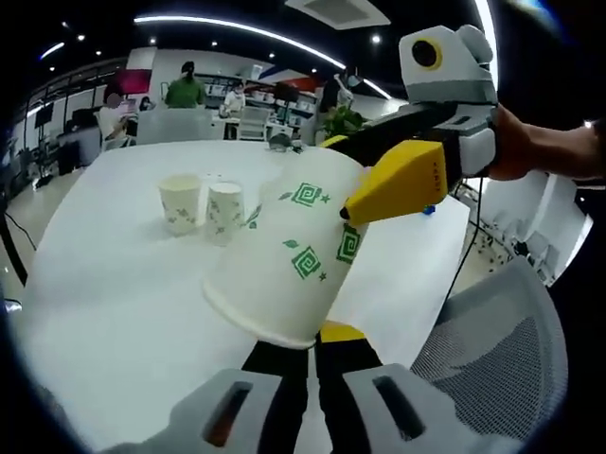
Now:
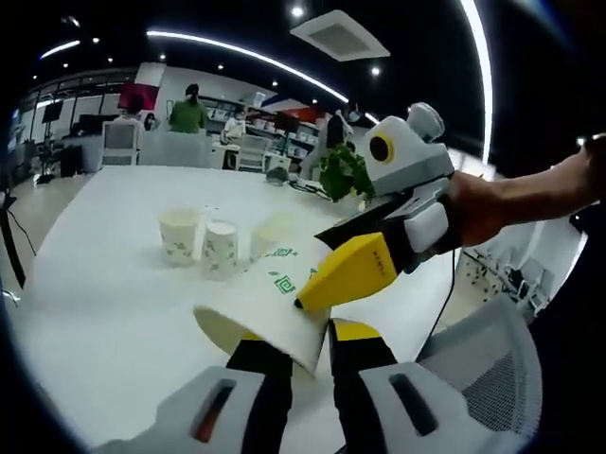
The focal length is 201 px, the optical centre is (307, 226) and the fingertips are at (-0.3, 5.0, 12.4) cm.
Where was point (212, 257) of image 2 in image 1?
[217, 220]
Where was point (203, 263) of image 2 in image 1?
[208, 227]
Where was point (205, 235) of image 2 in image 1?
[209, 196]
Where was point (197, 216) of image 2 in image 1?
[199, 180]
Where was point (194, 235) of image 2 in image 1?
[197, 200]
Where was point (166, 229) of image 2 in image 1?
[167, 195]
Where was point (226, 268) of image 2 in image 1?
[233, 230]
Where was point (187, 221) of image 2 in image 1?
[188, 185]
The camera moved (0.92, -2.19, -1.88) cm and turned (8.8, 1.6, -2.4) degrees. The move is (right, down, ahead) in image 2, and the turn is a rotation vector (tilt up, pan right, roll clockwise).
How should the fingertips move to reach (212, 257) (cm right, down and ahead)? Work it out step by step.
Match in image 1: (217, 220)
Lens distortion: too large to triangulate
Depth by eye ~ 28.5 cm
Right of the camera ~ -14.9 cm
Down from the camera ~ 4.9 cm
Offset = (right, down, depth) - fingertips = (-14.9, 4.9, 28.5) - (-0.3, 5.0, 12.4) = (-14.6, -0.1, 16.1) cm
Is that point where the fingertips would close? no
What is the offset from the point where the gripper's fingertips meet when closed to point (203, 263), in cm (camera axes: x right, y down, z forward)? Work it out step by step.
Match in image 1: (208, 227)
Lens distortion: too large to triangulate
Depth by eye ~ 29.7 cm
Right of the camera ~ -17.4 cm
Down from the camera ~ 6.1 cm
Offset = (right, down, depth) - fingertips = (-17.4, 6.1, 29.7) - (-0.3, 5.0, 12.4) = (-17.1, 1.1, 17.3) cm
Is that point where the fingertips would close? no
